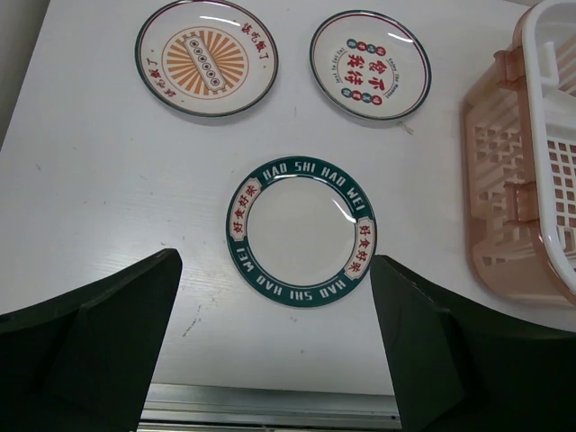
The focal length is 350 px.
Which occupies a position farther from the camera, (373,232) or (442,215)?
(442,215)

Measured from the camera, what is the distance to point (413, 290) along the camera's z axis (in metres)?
0.099

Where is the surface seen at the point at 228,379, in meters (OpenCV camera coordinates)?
(-0.071, 0.190, 0.418)

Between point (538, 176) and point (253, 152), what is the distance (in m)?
0.341

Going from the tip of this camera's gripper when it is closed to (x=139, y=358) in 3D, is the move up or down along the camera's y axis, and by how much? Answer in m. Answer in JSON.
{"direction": "down", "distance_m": 0.028}

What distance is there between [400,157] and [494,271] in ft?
0.668

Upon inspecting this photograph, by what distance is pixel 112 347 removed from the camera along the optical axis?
0.316 feet

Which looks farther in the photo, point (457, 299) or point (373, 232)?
point (373, 232)

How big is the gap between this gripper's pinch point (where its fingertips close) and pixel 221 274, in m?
0.311

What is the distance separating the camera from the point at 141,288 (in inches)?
4.50

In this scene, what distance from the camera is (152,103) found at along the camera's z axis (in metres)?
0.487

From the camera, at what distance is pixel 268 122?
51.0cm

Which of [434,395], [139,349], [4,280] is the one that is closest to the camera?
[434,395]

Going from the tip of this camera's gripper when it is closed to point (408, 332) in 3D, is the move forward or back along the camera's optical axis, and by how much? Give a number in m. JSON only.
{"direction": "back", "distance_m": 0.047}

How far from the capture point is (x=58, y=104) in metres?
0.464

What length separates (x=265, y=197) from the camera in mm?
473

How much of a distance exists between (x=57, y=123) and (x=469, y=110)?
60.1 centimetres

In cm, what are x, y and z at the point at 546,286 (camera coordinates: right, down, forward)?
(27.9, 7.3, 37.8)

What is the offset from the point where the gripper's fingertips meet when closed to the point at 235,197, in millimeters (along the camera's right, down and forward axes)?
(-61, -44, 302)

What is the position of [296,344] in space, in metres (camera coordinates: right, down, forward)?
(0.011, 0.156, 0.441)

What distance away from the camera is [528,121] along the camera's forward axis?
0.393m

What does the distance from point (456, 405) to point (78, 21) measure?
0.629m

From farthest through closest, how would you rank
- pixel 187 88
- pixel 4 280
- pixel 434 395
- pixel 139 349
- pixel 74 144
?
1. pixel 187 88
2. pixel 74 144
3. pixel 4 280
4. pixel 139 349
5. pixel 434 395

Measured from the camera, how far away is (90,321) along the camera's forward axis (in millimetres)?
86

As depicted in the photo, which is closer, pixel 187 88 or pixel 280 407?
pixel 280 407

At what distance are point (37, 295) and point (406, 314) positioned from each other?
447 millimetres
